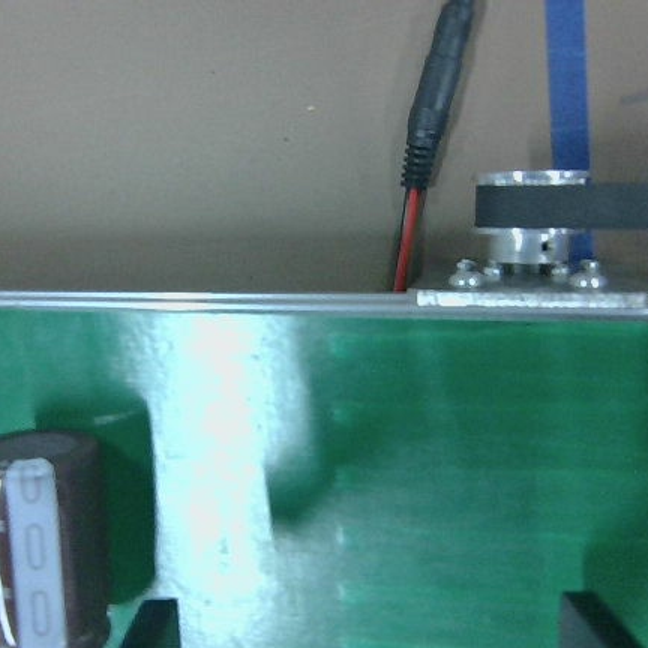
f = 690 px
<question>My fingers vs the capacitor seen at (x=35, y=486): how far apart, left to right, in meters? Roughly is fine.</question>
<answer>0.07 left</answer>
